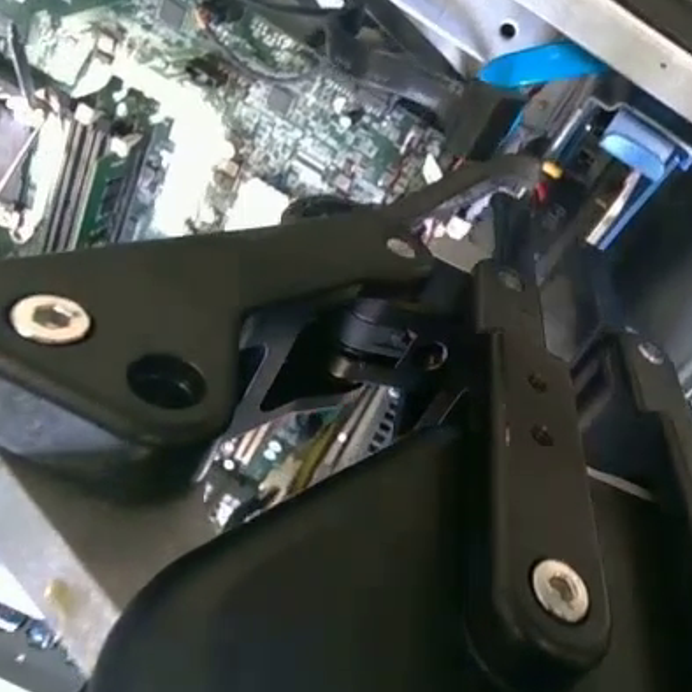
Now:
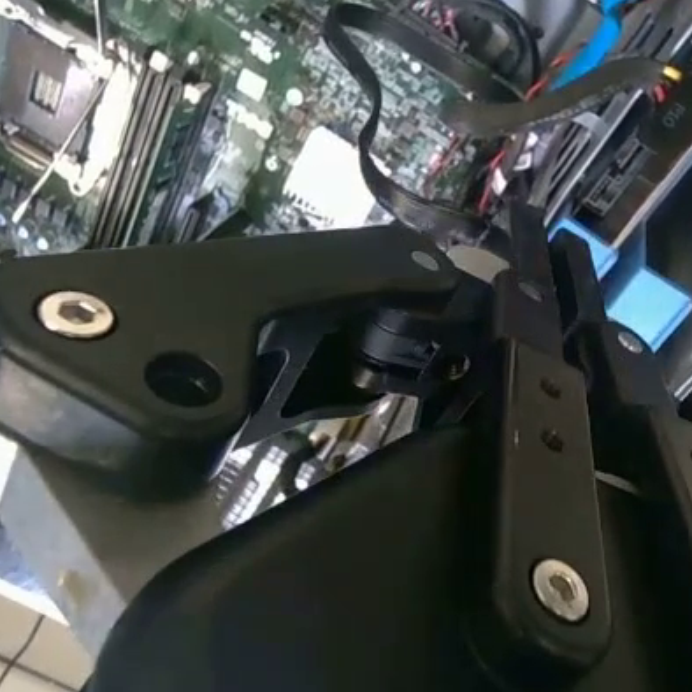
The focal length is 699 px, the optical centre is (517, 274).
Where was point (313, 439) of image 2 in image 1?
[263, 490]
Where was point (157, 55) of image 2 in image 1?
[82, 108]
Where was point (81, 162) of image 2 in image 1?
[19, 210]
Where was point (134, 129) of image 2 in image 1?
[69, 178]
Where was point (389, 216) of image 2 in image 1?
hidden
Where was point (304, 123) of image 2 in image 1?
[239, 175]
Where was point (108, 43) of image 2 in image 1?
[37, 93]
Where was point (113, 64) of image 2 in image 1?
[43, 113]
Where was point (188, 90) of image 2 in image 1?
[115, 143]
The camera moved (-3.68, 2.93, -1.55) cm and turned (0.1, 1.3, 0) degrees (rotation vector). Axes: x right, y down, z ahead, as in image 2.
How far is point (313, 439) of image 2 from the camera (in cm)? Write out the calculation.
In image 1: (263, 490)
Lens distortion: small
Without the rotation = (263, 490) rotated by (-0.1, -1.3, 0) degrees = (245, 493)
Shift in x = 245 - 313 = -68 px
Pixels from centre = 245 - 517 = -272 px
Depth = (focal length * move right - pixels from centre * move ahead) / shift = (699 * (-3.68) - (-272) * (-1.55)) / (-68) = (-2572.32 - 421.6) / (-68) = -2993.92 / (-68) = 44.0 cm
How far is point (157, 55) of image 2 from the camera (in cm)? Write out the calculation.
In image 1: (82, 108)
Lens distortion: small
Without the rotation = (82, 108) rotated by (-0.1, -1.3, 0) degrees = (60, 107)
Shift in x = 60 - 157 = -97 px
Pixels from centre = 60 - 517 = -457 px
Depth = (focal length * move right - pixels from centre * move ahead) / shift = (699 * (-3.68) - (-457) * (-1.55)) / (-97) = (-2572.32 - 708.35) / (-97) = -3280.67 / (-97) = 33.8 cm
